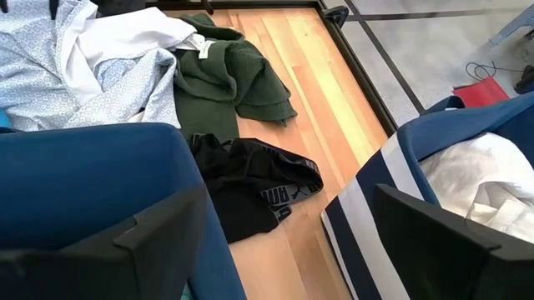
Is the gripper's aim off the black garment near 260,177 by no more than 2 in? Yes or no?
no

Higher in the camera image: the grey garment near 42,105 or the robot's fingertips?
the grey garment near 42,105

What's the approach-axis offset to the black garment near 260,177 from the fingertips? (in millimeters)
290 mm

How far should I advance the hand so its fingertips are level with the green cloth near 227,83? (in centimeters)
37 cm

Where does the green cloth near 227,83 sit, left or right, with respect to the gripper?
left

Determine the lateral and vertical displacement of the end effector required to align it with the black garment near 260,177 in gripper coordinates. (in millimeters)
left 20 mm, down 135 mm

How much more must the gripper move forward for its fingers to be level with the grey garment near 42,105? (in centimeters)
27 cm

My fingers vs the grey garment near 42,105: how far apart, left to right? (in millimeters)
left 320 mm

